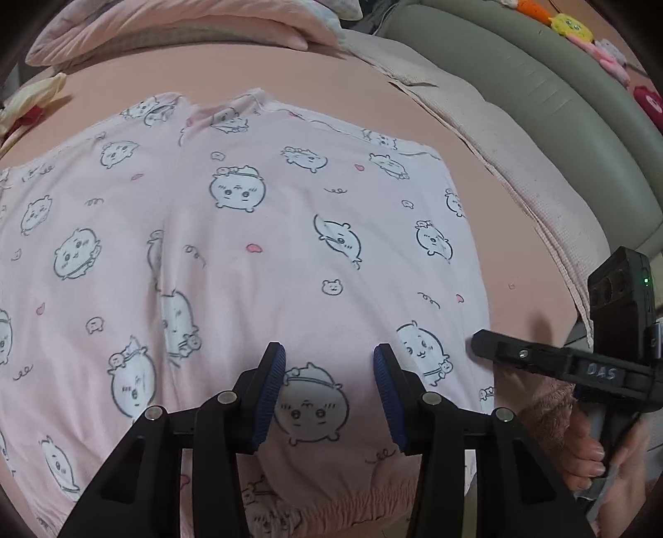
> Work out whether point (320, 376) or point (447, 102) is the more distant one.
point (447, 102)
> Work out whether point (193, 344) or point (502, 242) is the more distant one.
point (502, 242)
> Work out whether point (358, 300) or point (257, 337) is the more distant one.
point (358, 300)
